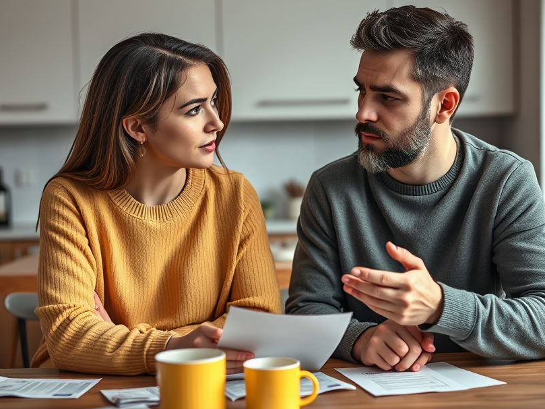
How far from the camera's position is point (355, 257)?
1643 millimetres

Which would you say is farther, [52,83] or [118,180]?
[52,83]

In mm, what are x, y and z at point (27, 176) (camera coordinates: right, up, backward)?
(-1424, 165, -4189)

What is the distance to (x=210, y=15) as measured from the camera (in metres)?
3.77

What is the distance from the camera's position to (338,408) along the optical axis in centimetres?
107

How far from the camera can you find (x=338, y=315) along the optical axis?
1124 millimetres

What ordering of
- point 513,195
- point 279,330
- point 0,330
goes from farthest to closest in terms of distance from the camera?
point 0,330, point 513,195, point 279,330

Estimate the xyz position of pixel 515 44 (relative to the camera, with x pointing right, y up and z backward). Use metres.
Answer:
(1.30, 0.85, -3.81)

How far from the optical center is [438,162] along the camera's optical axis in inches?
64.2

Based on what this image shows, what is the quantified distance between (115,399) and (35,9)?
10.2 feet

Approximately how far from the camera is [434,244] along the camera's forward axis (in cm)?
161

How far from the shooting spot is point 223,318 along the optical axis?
1.54 meters

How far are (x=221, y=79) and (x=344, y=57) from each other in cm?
217

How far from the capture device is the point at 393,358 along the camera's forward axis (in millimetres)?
1279

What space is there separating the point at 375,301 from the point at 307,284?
1.31 ft

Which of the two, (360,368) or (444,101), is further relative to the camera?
(444,101)

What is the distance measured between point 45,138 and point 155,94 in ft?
9.28

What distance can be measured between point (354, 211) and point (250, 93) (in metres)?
2.26

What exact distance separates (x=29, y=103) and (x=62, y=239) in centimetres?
252

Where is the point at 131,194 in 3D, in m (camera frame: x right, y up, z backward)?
(-0.32, 0.02, -1.64)

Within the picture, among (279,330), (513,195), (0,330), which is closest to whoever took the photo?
(279,330)

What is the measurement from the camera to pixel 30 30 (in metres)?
3.76
